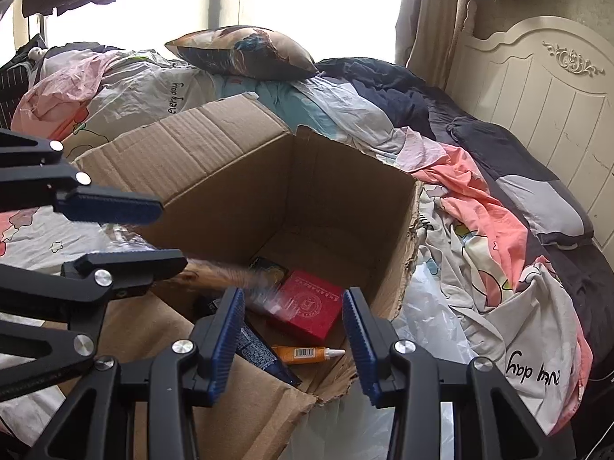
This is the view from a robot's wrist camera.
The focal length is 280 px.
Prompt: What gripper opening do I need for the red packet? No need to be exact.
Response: 7 cm

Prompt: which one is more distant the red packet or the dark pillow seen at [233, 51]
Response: the dark pillow

